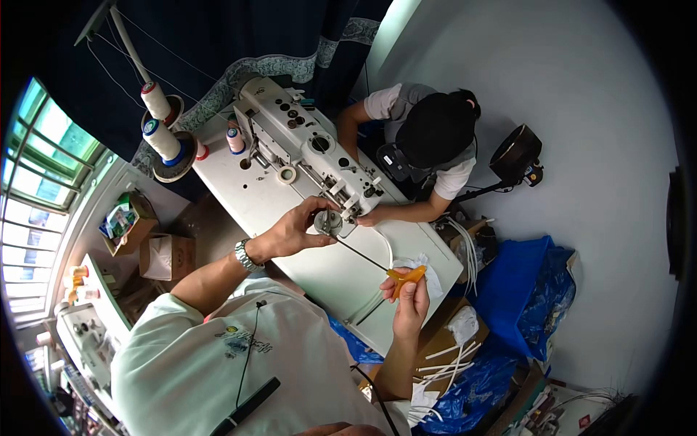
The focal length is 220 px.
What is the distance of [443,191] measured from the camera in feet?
2.50

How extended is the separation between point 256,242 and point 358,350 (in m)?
1.04

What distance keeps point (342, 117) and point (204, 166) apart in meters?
0.56

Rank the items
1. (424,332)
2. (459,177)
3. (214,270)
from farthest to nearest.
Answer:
(424,332)
(459,177)
(214,270)

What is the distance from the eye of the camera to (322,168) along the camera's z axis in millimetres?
597

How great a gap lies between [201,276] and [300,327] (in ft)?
0.69

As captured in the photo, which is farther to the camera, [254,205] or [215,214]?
[215,214]

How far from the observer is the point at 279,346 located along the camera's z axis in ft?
0.96

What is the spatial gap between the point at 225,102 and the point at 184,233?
985 mm

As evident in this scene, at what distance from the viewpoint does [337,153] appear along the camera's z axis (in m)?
0.58

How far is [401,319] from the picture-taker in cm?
33.2

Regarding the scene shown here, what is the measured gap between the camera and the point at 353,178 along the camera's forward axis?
0.58 meters

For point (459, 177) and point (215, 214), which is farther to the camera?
point (215, 214)

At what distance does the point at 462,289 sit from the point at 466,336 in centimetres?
39.2

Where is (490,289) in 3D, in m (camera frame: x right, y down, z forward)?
(1.011, 0.453, 1.258)

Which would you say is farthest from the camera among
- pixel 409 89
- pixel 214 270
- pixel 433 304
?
pixel 433 304

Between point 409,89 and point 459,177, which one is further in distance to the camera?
point 459,177

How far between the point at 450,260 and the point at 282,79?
1.06 meters

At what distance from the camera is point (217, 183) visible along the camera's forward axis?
70.0 centimetres

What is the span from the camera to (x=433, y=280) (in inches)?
32.35

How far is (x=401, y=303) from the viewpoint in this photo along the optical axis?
13.34 inches

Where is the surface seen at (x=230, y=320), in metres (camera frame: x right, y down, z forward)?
(-0.184, 0.157, 0.307)

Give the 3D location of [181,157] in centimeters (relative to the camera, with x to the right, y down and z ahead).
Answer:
(-33.7, -13.8, 36.0)
